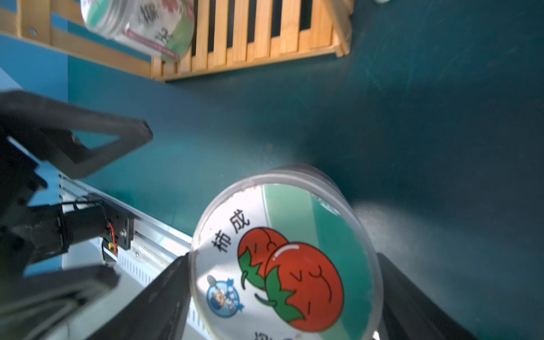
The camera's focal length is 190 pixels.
1. Estimate depth: pixel [458, 315]. Use cm. Roughly is fine. Leave out the unit.
15
2. Okay, pixel [231, 263] versus pixel [300, 78]: which one's closer to the camera?
pixel [231, 263]
3. how far away is pixel [231, 263] from pixel [300, 78]
Use cm. Roughly is fine. Leave out the unit.
18
4. Tell me the distance from the camera to pixel [398, 219]. Use cm. Roughly is fine. Leave out the unit.
17
5. From where this photo was taken, how far away is pixel [284, 320], in cm? Roughly is fine. Leave out the unit.
8
6. What depth would a depth sensor at the camera report for pixel [494, 311], in cm? Roughly is fine. Leave out the unit.
14
